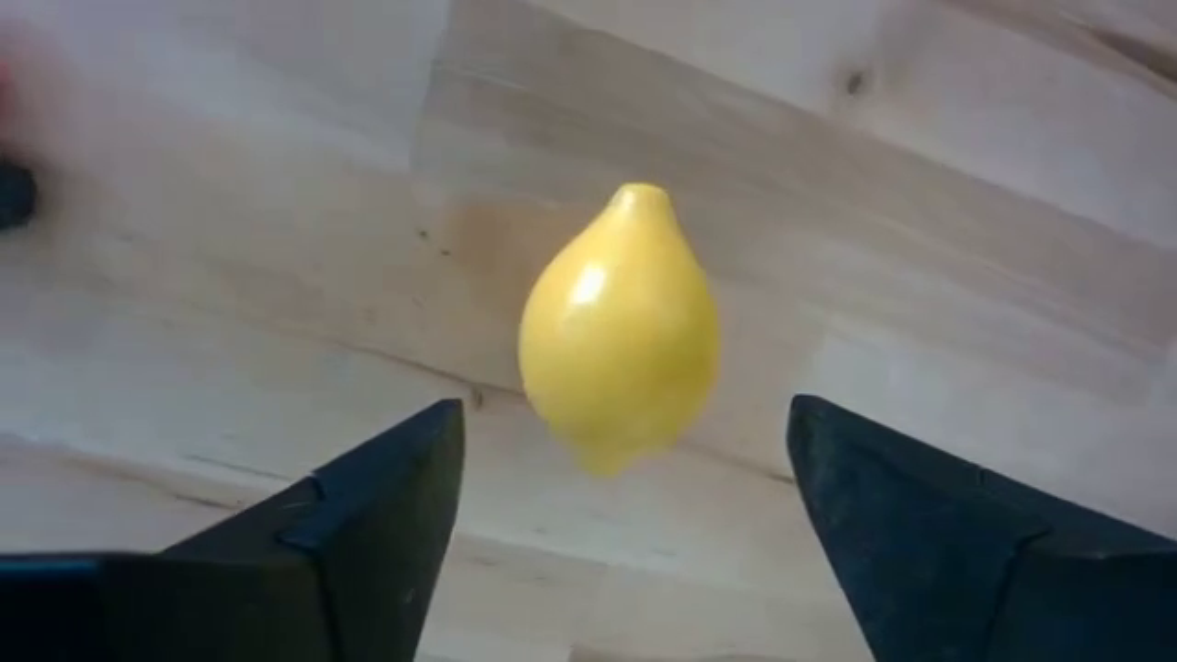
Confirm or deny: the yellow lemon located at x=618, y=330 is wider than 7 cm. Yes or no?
no
